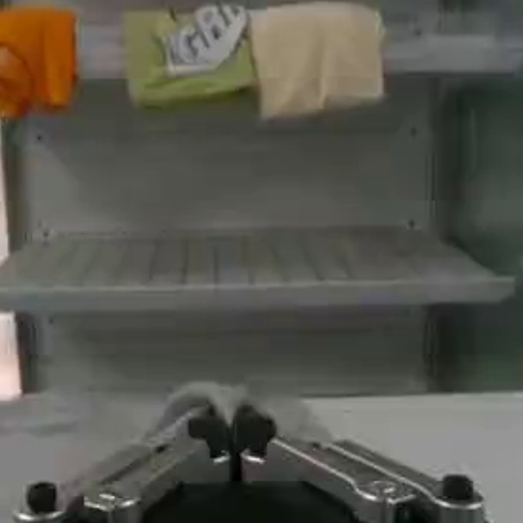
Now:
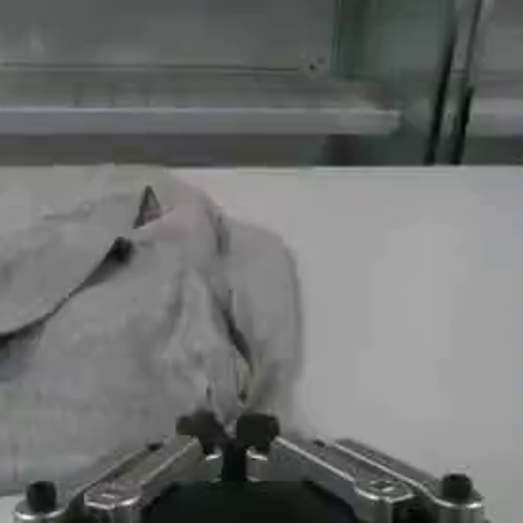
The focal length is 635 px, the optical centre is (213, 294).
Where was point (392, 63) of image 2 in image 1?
[499, 227]
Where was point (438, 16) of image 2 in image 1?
out of view
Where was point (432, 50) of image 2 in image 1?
out of view
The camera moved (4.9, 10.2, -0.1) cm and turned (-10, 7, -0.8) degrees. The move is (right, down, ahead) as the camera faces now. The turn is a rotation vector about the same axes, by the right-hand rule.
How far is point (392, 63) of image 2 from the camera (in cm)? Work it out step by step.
Match in image 1: (499, 227)
Lens distortion: small
Without the rotation = (499, 227) rotated by (10, -7, 0.8) degrees = (419, 121)
Disparity in y = 121 - 63 = 58 px
Pixels from centre = 121 - 294 = -173 px
Depth = (focal length · move down - pixels from centre · move ahead) / disparity = (635 · 10.2 - (-173) · (-0.1)) / 58 = (6477 - 17.3) / 58 = 6459.7 / 58 = 111.4 cm
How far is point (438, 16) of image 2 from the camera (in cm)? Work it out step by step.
Match in image 1: out of view, so can't triangulate
Depth ≈ 94.3 cm
